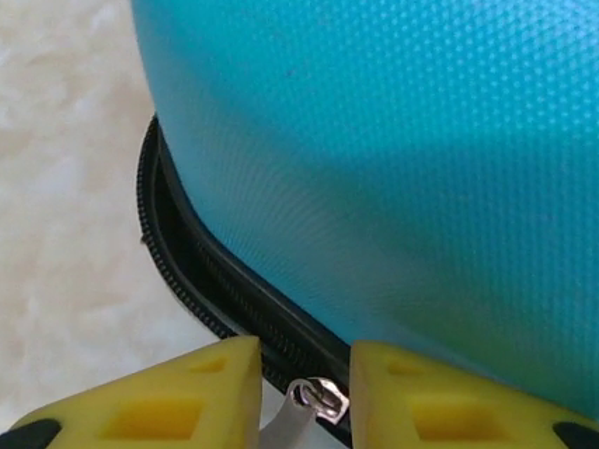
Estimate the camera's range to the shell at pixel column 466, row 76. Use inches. 2.2 in.
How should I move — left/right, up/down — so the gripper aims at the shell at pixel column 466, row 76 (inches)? Right: 0.6 in, up: 2.2 in.
